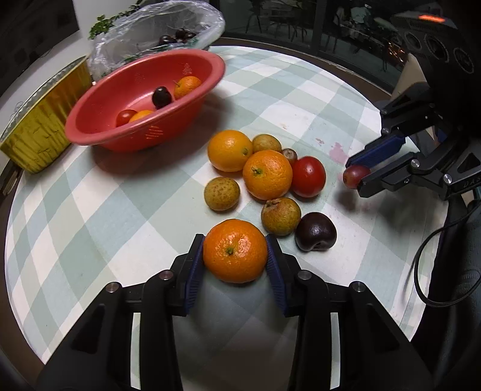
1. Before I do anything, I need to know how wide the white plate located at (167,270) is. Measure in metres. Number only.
not in this picture
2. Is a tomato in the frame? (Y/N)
Y
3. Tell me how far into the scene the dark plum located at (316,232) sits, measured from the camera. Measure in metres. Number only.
0.112
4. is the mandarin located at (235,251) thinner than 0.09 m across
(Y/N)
Y
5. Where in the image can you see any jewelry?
can't see any jewelry
